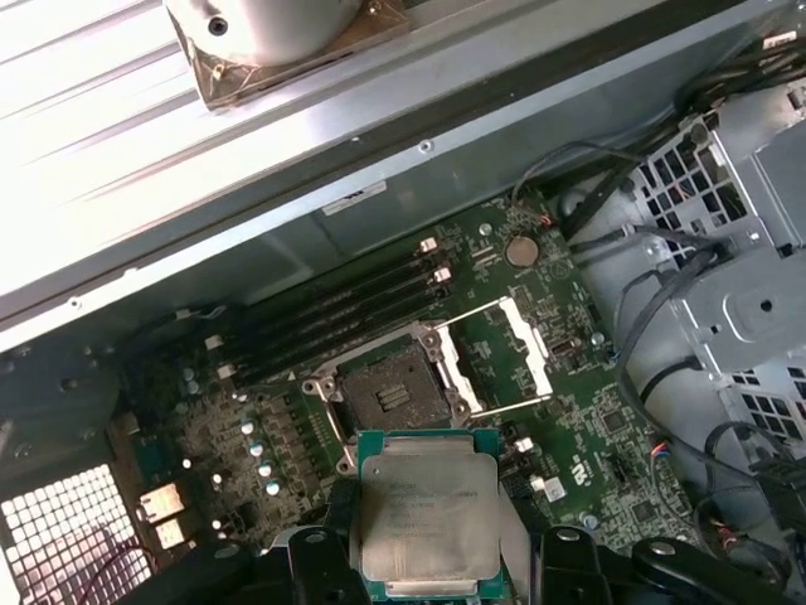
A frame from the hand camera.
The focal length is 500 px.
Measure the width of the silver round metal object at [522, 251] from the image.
0.021 metres, roughly.
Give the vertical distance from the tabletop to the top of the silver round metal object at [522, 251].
It reaches 0.023 metres.
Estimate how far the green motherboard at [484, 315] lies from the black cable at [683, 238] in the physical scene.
Estimated: 0.130 metres.
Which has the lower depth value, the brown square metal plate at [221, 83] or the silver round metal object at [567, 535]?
It's the silver round metal object.
